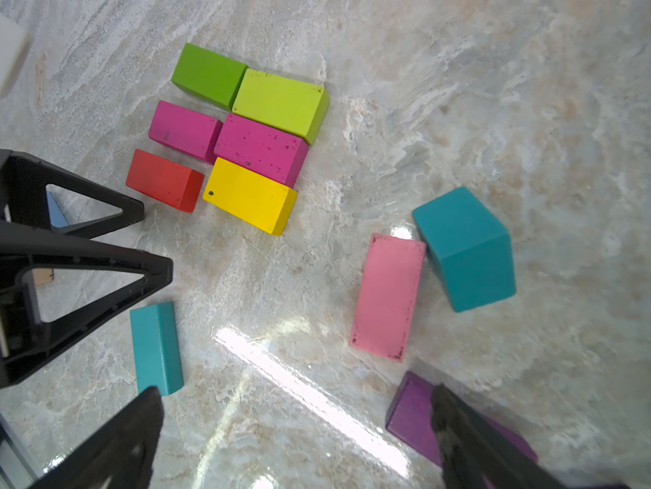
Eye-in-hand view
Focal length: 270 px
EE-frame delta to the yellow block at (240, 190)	left by 2 inches, up by 1 inch, forward by 5 inches
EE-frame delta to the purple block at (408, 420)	right by 2 inches, down by 2 inches, forward by 1 inch
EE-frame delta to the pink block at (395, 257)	right by 2 inches, up by 1 inch, forward by 3 inches
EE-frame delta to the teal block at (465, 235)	right by 3 inches, up by 1 inch, forward by 2 inches
